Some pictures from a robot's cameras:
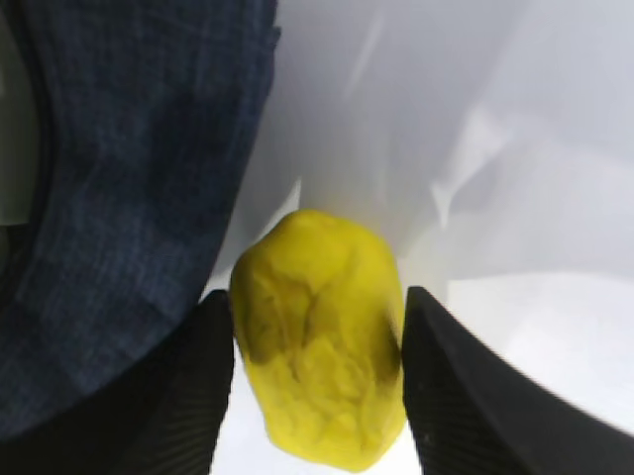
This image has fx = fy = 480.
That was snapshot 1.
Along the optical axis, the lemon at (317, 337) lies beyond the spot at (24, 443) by 5.5 cm.
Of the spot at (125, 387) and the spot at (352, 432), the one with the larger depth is the spot at (352, 432).
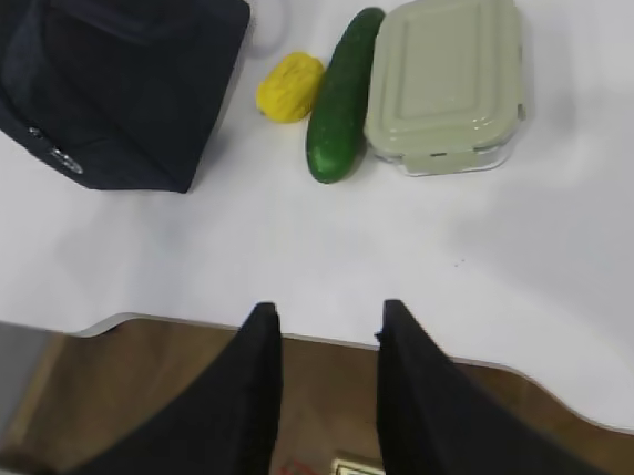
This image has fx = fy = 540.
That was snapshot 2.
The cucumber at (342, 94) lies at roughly 42.8 cm from the camera.
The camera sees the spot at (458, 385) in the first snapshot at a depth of 7.8 cm.
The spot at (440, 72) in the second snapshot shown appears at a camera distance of 37.1 cm.
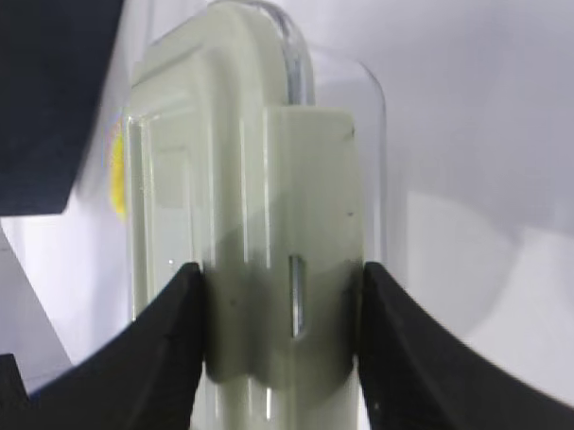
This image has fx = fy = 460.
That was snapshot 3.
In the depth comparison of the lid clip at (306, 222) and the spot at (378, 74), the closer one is the lid clip at (306, 222).
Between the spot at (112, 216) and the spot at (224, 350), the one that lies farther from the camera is the spot at (112, 216).
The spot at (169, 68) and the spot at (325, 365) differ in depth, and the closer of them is the spot at (325, 365).
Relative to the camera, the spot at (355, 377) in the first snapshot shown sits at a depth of 11.7 cm.
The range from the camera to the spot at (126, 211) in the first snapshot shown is 15.2 cm.
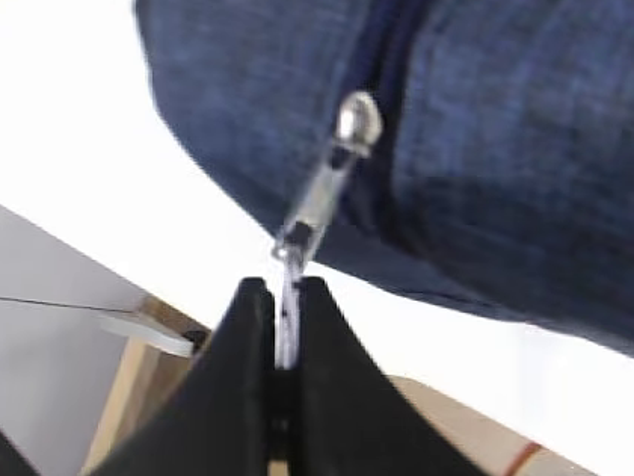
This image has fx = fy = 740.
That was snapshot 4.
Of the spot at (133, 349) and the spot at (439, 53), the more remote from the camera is the spot at (133, 349).
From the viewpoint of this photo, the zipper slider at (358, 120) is 10.3 cm away.
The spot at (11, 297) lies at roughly 120.6 cm from the camera.
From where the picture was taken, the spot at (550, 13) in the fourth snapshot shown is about 8.5 cm away.
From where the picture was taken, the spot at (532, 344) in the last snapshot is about 26.6 cm away.
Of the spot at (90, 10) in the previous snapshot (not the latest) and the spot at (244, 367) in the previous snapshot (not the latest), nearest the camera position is the spot at (244, 367) in the previous snapshot (not the latest).
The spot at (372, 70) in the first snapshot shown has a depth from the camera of 13.8 cm.
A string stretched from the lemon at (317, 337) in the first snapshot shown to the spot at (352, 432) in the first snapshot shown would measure 2.5 cm.
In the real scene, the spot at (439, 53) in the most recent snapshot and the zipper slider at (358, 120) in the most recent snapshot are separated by 1.5 cm, point to point.
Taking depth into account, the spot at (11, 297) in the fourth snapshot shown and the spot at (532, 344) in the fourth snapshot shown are 110.2 cm apart.
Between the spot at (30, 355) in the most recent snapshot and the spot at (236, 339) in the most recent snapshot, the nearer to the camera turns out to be the spot at (236, 339) in the most recent snapshot.
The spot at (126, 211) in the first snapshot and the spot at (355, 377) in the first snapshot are 8.7 cm apart.
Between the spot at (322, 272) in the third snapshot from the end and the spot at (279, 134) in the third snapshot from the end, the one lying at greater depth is the spot at (279, 134) in the third snapshot from the end.
